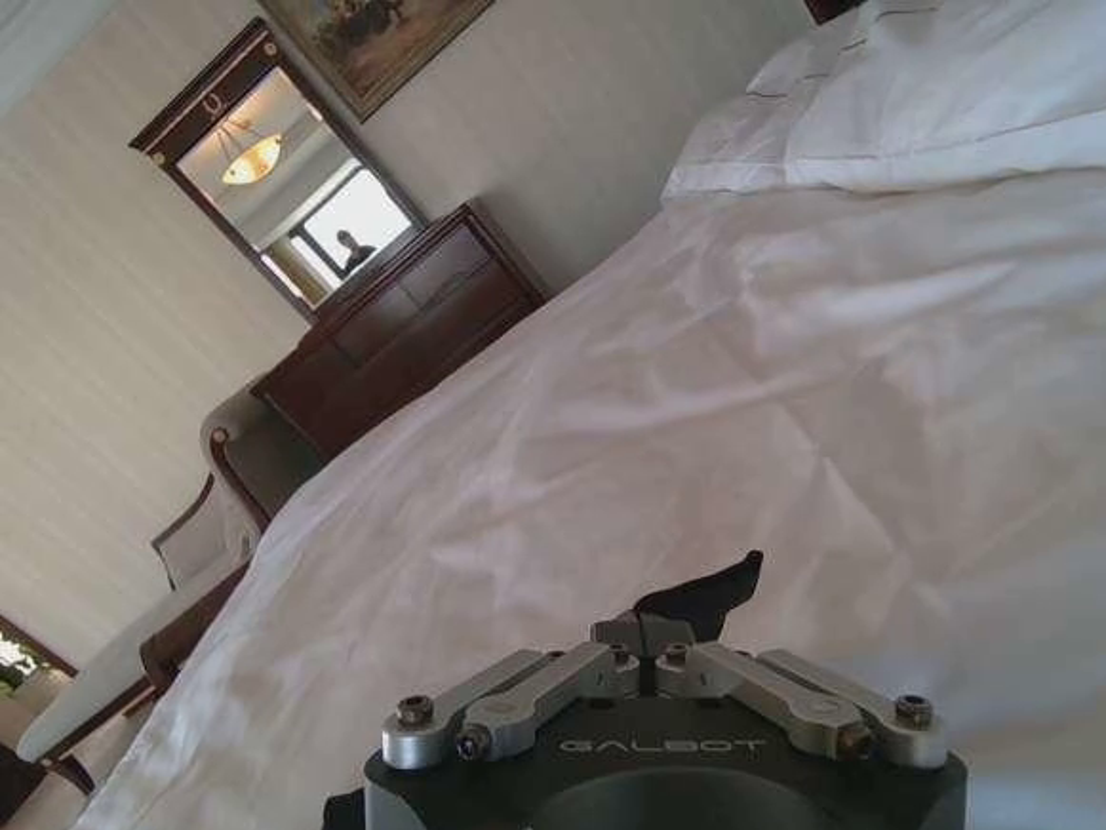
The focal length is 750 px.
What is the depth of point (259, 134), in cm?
305.9
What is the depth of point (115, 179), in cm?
313.0
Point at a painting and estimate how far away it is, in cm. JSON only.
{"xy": [370, 46], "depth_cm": 299.1}
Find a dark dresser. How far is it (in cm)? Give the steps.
Pixel: (446, 294)
Endpoints: (282, 414), (506, 246)
Span in the image = √((506 − 282)² + (414 − 246)²) = 280 px
Physical span ≈ 115.4 cm
Distance = focal length × physical span / span in the image = 750 × 115.4 / 280 = 309.1 cm
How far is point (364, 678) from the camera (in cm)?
59.0
